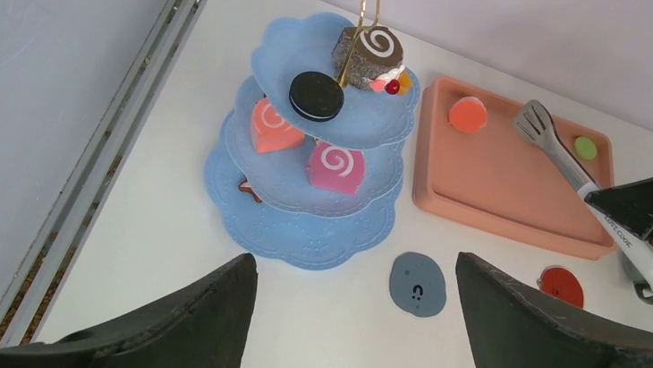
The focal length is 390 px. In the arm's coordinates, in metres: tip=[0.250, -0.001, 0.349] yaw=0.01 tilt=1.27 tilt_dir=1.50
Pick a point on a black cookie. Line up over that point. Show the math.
Black cookie: pixel (318, 98)
Where the gripper would land: (282, 333)
Error right in the image ≈ -0.001 m
Error up in the image ≈ 0.171 m
Image right, in the arm's axes = (cos(yaw), sin(yaw)) = (cos(0.01), sin(0.01)) = (1.000, 0.010)
Image up, in the arm's axes = (-sin(yaw), cos(yaw)) = (-0.010, 1.000)
Move = error right × image right + error up × image up = -0.001 × (1.000, 0.010) + 0.171 × (-0.010, 1.000) = (-0.003, 0.171) m
New position = tip + move = (0.250, -0.001) + (-0.003, 0.171) = (0.247, 0.170) m
Length of the move = √((-0.003)² + 0.171²) = 0.171 m
Lined up to begin with (within 0.02 m)? 0.171 ≥ 0.02, so no
